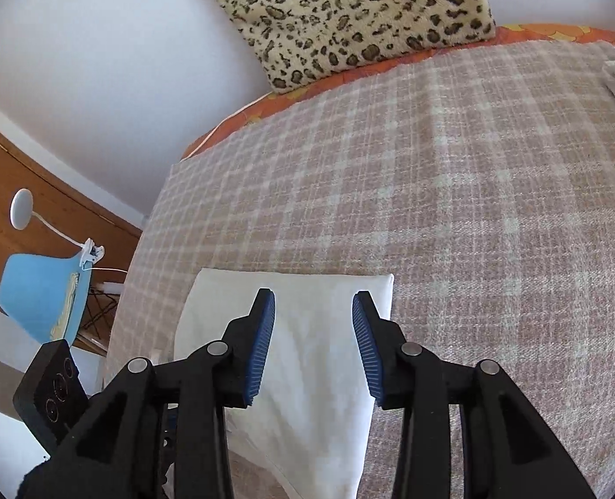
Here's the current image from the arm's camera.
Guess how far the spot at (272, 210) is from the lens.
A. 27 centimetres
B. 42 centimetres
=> A. 27 centimetres
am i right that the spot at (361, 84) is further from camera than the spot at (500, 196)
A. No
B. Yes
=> B. Yes
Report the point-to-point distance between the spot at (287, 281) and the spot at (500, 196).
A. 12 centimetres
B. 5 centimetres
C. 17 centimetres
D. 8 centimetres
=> C. 17 centimetres
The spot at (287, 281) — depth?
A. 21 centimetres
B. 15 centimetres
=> A. 21 centimetres
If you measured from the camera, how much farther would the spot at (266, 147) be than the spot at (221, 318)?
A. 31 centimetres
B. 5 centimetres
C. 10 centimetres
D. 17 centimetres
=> C. 10 centimetres
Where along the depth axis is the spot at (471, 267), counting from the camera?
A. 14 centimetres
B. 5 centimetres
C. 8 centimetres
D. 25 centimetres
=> A. 14 centimetres
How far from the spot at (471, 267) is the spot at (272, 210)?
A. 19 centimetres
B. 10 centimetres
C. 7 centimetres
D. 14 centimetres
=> A. 19 centimetres
